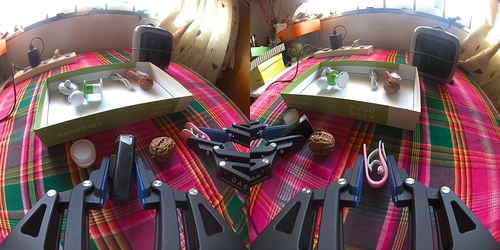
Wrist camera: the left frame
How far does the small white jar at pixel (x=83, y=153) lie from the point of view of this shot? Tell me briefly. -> The z-distance from the camera to the small white jar at pixel (x=83, y=153) is 0.112 meters.
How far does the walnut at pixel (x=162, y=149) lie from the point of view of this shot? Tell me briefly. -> The z-distance from the camera to the walnut at pixel (x=162, y=149) is 0.116 meters.
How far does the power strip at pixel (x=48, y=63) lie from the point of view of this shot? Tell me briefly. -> The z-distance from the camera to the power strip at pixel (x=48, y=63) is 0.293 meters.
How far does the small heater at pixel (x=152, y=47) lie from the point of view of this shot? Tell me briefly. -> The z-distance from the camera to the small heater at pixel (x=152, y=47) is 0.260 meters.
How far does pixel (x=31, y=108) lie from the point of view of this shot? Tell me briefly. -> The z-distance from the camera to pixel (x=31, y=108) is 0.178 meters.
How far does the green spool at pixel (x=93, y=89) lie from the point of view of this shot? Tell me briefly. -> The z-distance from the camera to the green spool at pixel (x=93, y=89) is 0.181 meters.
